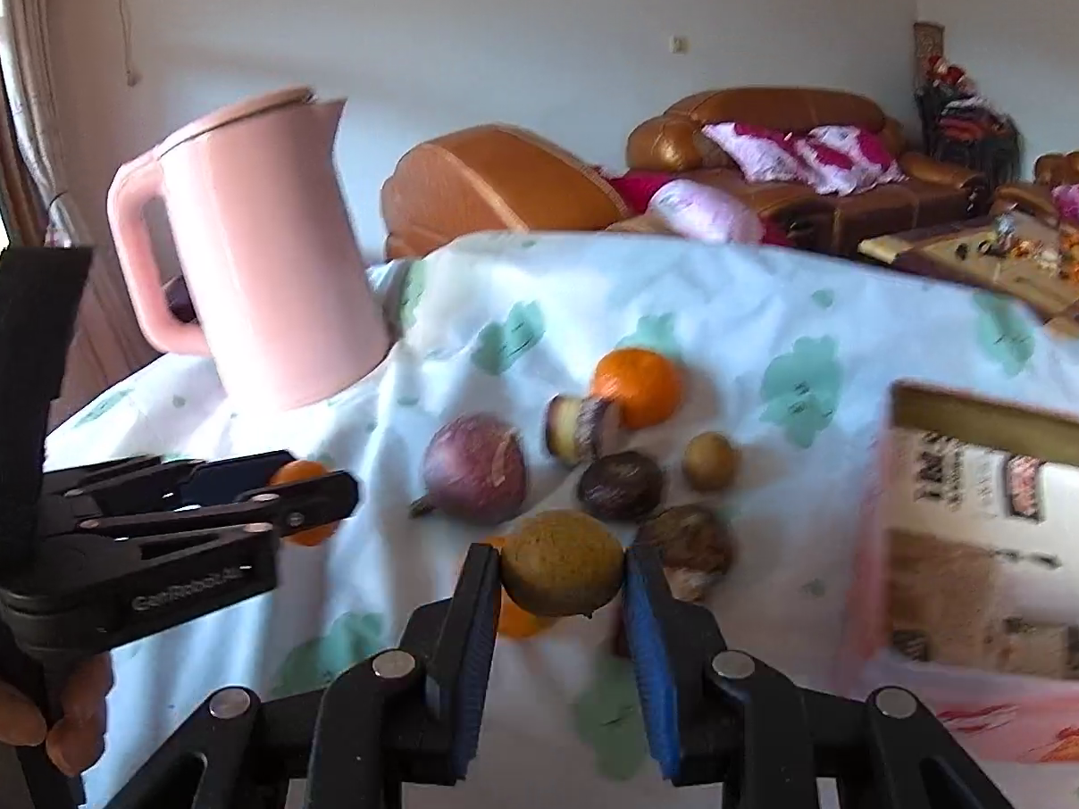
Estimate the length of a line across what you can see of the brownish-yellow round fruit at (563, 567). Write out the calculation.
Actual size ≈ 2.4 cm
Edge pixels: (547, 511), (577, 614)
Apparent size = √((577 - 547)² + (614 - 511)²) = 107 px
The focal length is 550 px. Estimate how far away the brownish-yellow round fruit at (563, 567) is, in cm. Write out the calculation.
Depth = focal length × actual size / apparent size = 550 × 2.4 / 107 = 12.3 cm
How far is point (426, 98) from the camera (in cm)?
199.2
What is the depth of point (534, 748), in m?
0.155
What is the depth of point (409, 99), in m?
1.962
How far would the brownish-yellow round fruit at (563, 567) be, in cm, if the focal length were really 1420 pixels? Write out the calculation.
Depth = focal length × actual size / apparent size = 1420 × 2.4 / 107 = 31.9 cm
